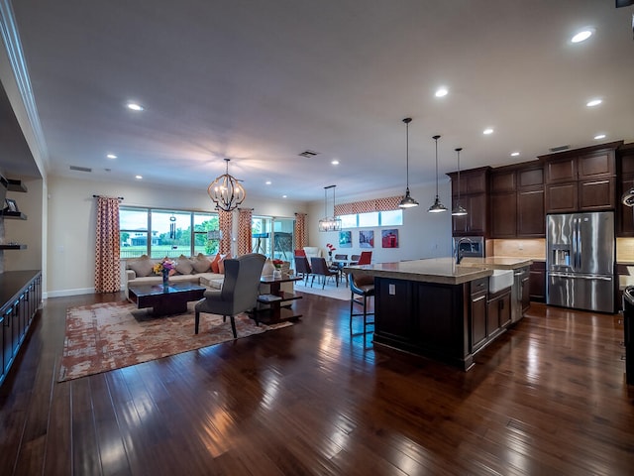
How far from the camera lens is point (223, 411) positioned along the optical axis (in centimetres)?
223

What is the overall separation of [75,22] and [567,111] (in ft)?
16.6

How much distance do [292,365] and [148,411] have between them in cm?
132

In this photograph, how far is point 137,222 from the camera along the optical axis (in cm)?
810

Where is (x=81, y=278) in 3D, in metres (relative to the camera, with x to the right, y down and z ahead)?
(-5.82, 0.99, 7.23)

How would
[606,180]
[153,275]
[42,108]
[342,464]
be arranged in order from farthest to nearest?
1. [153,275]
2. [606,180]
3. [42,108]
4. [342,464]

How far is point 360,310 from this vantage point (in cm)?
541

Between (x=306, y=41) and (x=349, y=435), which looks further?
(x=306, y=41)

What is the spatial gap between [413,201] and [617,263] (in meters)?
4.00

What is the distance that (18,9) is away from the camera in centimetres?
200

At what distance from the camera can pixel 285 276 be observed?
5.21 metres

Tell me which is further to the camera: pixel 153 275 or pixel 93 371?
pixel 153 275

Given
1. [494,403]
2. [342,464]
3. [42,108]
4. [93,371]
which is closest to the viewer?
[342,464]

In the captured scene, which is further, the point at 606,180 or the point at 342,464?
the point at 606,180

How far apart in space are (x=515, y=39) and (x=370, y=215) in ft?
24.7

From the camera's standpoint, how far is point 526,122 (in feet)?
13.0

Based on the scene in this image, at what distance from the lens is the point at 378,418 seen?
2121 mm

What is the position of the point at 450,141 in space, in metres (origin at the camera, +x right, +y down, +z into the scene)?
(2.14, -1.55, 4.70)

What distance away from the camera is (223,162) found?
579 cm

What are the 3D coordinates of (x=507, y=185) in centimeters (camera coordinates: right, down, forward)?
(416, -114, 639)

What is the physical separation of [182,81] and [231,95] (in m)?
0.49

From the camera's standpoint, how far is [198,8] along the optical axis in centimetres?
201

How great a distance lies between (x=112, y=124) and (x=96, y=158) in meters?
2.13
